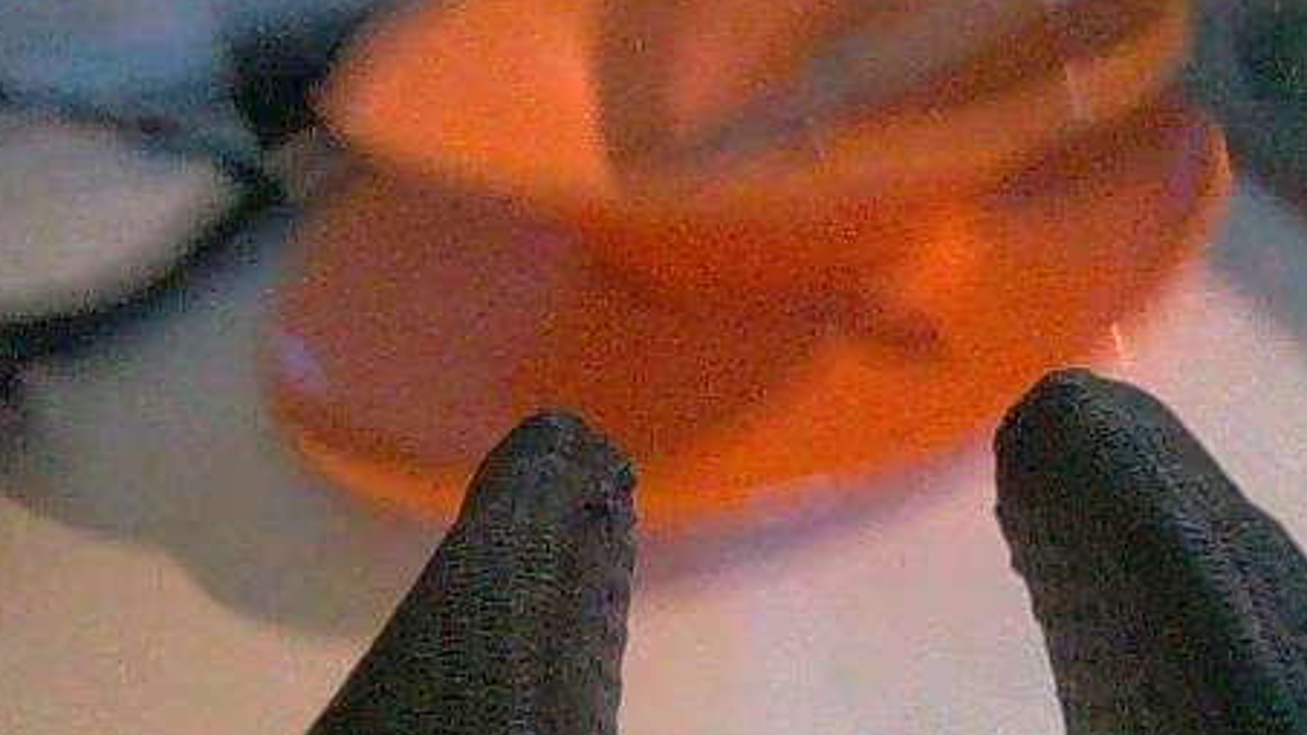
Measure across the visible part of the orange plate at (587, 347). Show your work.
Actual span ≈ 19.7 cm
Edges: (273, 377), (1151, 294)
Span in pixels = sqrt((1151 - 273)^2 + (377 - 294)^2) = 882 px
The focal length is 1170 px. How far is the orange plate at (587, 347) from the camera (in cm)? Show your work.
Distance from the camera = focal length * actual span / span in pixels = 1170 * 19.7 / 882 = 26.1 cm
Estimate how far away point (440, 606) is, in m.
0.072
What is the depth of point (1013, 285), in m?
0.265
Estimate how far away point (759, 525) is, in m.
0.223
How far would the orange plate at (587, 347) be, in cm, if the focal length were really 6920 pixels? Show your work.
Distance from the camera = focal length * actual span / span in pixels = 6920 * 19.7 / 882 = 154.6 cm
